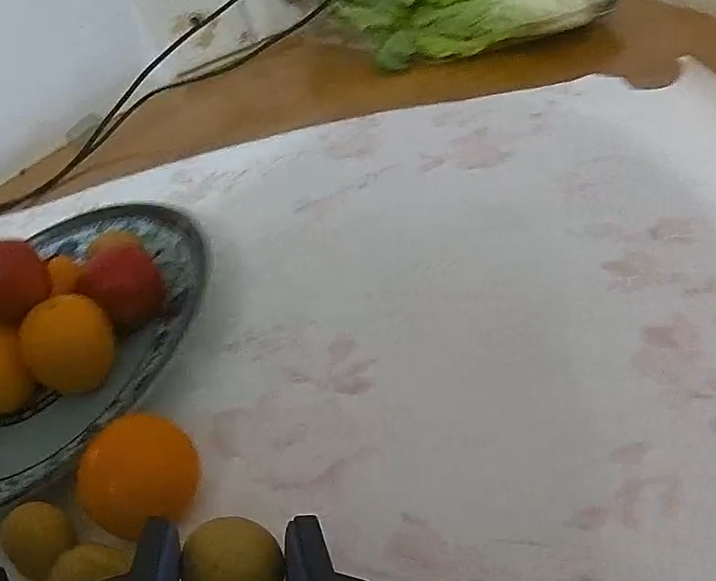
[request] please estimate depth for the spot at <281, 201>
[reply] roughly 258 millimetres
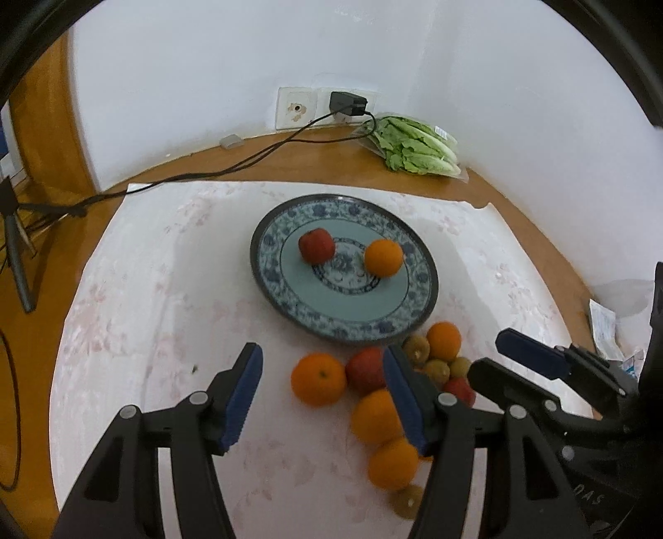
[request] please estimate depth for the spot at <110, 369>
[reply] roughly 138 millimetres
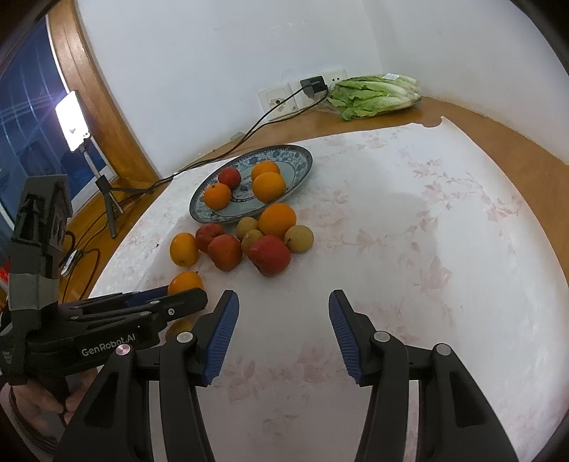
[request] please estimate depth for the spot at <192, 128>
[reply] roughly 474 millimetres
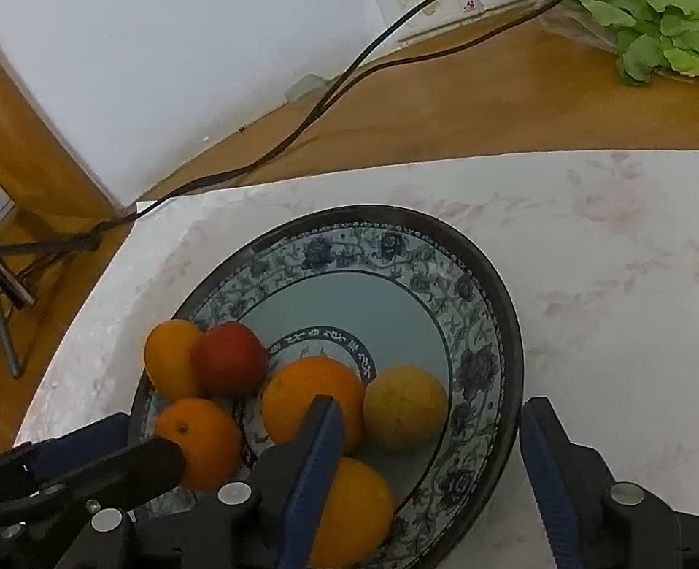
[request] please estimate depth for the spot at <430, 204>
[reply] roughly 219 millimetres
